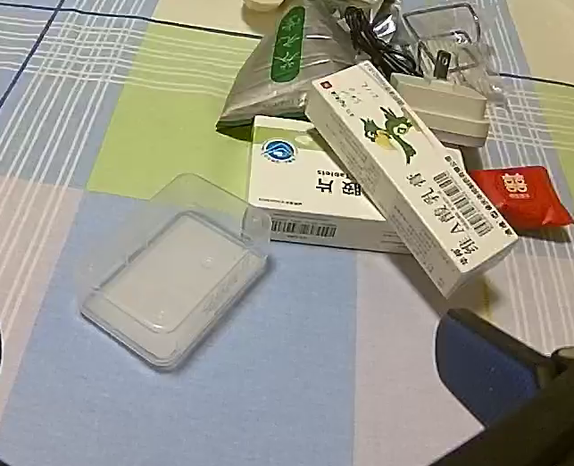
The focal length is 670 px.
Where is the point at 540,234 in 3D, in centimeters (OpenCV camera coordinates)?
(15.0, 0.4, 37.6)

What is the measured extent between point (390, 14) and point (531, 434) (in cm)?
43.1

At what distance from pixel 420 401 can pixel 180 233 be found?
146 mm

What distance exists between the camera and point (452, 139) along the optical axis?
37.0 centimetres

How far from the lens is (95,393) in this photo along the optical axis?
276 millimetres

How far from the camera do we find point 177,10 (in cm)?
47.1

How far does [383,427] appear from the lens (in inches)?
11.29

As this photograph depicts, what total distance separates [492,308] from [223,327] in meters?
0.139

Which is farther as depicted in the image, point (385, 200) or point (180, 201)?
point (180, 201)

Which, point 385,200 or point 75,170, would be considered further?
point 75,170

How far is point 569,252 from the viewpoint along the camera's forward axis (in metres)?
0.369

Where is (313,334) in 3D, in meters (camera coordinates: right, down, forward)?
(0.013, 0.048, 0.313)

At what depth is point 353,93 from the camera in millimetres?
334

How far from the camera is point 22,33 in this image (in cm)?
43.1

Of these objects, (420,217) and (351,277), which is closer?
(420,217)

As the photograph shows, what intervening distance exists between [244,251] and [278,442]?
102 mm

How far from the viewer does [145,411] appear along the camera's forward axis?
0.276 metres
